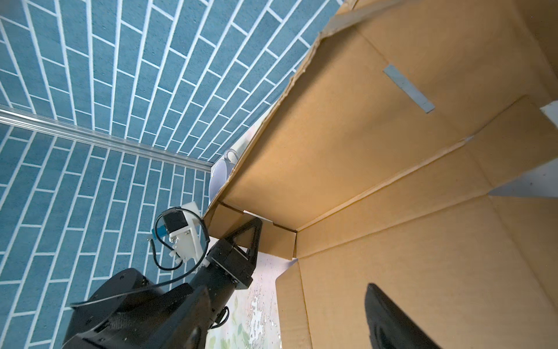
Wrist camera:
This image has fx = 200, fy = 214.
is the spot at (407, 259) more distant from the lens than the spot at (274, 201) -> no
is the cardboard at (392, 241) more distant from the lens than the spot at (214, 90) -> no
is the spot at (68, 97) more distant from the lens than the spot at (451, 303) -> yes
is the spot at (110, 23) more distant from the lens than the spot at (296, 329) -> yes
What's the straight distance from the spot at (214, 90) over to the cardboard at (392, 241), in centimetres? Round it. Digits only. -> 52
